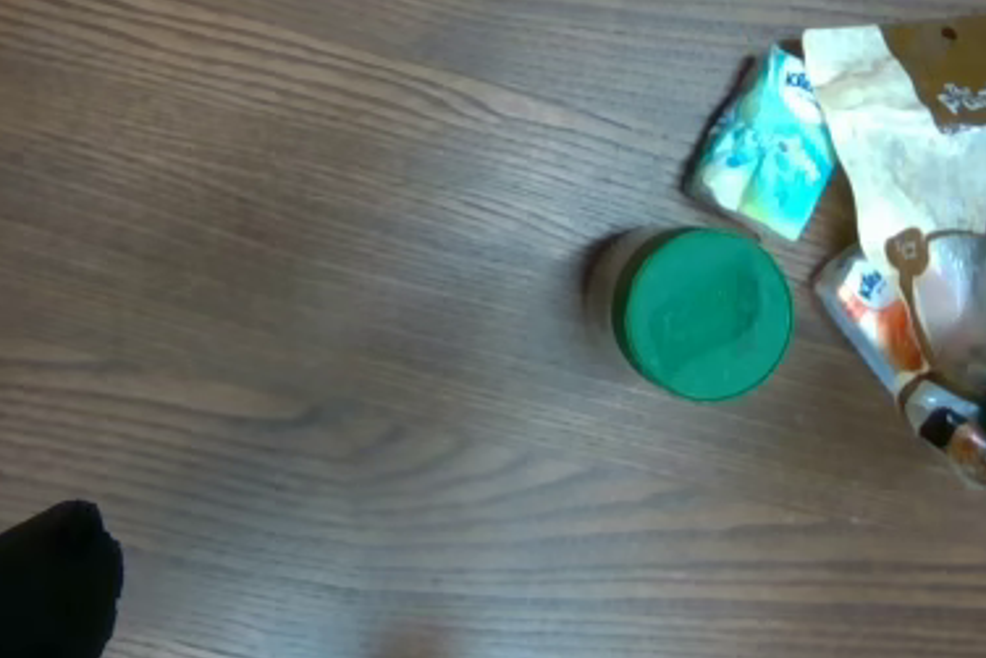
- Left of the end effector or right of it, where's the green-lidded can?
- right
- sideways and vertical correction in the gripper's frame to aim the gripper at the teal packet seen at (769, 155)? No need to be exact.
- 11cm to the right, 5cm down
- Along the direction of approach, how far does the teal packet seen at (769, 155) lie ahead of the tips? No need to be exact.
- 28cm
